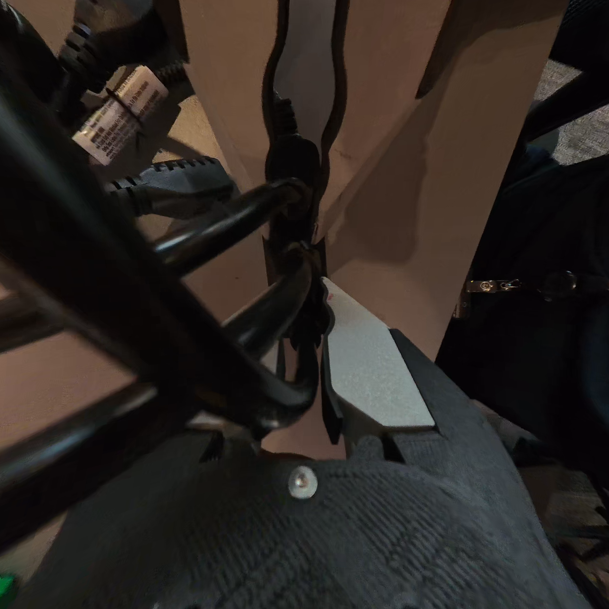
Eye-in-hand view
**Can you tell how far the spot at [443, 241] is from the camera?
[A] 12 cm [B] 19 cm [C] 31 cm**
[B] 19 cm

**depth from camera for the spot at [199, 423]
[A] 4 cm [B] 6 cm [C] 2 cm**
[B] 6 cm

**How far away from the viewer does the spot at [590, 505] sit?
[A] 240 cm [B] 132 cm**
[B] 132 cm

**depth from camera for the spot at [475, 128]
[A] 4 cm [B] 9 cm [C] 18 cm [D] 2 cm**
[C] 18 cm

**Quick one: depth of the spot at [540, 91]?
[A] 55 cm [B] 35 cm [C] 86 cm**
[C] 86 cm

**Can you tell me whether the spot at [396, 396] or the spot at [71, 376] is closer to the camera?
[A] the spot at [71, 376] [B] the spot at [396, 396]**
[B] the spot at [396, 396]

